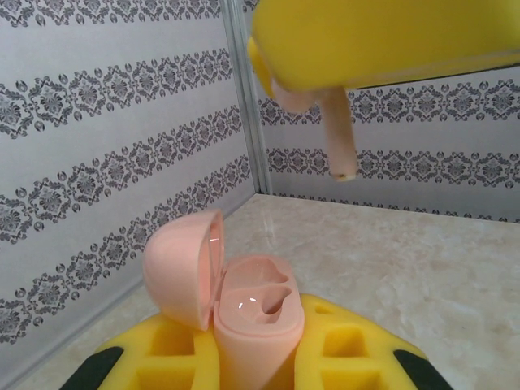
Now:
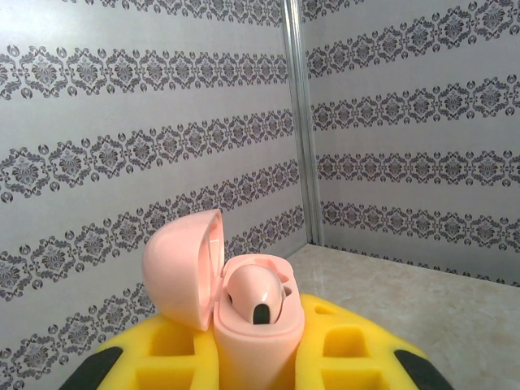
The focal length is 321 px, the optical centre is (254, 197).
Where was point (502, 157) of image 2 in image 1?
[440, 91]
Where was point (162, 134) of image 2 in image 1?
[77, 81]
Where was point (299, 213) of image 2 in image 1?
[244, 162]
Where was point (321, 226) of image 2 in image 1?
[268, 174]
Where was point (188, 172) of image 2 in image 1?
[116, 126]
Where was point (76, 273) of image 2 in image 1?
out of view
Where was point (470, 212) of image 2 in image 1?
[410, 149]
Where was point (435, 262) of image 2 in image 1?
[378, 200]
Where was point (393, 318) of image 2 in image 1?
[344, 258]
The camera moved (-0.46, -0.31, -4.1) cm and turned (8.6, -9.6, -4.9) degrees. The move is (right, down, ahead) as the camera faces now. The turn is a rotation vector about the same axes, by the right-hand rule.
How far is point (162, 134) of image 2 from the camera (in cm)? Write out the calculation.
Match in image 1: (77, 81)
Lens distortion: small
Corrected for the turn = (77, 81) rotated by (-8.6, 9.6, 4.9) degrees = (155, 128)
Disparity in x = 155 - 162 = -7 px, too small to triangulate
Estimated depth: about 59.7 cm
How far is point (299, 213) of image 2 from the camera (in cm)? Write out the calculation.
Match in image 1: (244, 162)
Lens distortion: small
Corrected for the turn = (244, 162) rotated by (-8.6, 9.6, 4.9) degrees = (299, 212)
Disparity in y = 212 - 213 = -1 px, too small to triangulate
Estimated depth: about 91.3 cm
